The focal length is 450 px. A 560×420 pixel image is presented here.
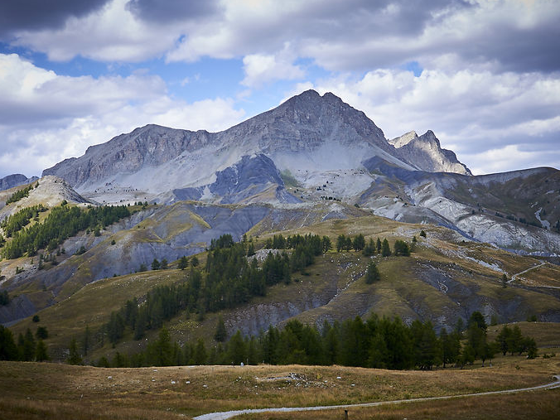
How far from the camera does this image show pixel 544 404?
3703 centimetres

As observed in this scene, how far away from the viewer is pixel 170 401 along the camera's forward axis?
42.7m

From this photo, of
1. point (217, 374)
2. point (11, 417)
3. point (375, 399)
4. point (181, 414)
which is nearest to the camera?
point (11, 417)

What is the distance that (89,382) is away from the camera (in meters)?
48.7

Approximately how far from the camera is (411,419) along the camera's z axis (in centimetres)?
3410

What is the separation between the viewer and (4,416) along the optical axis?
27.5 m

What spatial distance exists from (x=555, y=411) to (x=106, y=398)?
3994 cm

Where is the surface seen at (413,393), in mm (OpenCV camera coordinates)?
(14231, 19755, 46728)

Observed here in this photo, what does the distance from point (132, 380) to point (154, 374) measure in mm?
4010

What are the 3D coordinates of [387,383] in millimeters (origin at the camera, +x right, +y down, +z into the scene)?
(12652, 20732, 51868)

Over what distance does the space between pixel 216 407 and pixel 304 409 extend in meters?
8.32

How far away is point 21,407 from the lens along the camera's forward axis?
1216 inches

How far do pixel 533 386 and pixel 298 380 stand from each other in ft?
88.1

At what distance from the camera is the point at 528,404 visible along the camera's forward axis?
3727cm

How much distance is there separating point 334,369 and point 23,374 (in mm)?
36992

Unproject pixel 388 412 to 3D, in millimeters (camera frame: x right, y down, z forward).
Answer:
(9035, 17043, 36629)

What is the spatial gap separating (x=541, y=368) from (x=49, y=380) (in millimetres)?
67314

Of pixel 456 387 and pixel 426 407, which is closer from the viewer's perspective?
pixel 426 407

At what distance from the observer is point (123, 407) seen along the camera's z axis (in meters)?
38.1

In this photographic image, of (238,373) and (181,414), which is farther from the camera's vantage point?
(238,373)

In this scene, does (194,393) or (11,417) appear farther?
(194,393)

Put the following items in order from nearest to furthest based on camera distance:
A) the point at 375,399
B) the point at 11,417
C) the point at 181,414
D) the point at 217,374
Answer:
1. the point at 11,417
2. the point at 181,414
3. the point at 375,399
4. the point at 217,374

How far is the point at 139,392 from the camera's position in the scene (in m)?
46.1
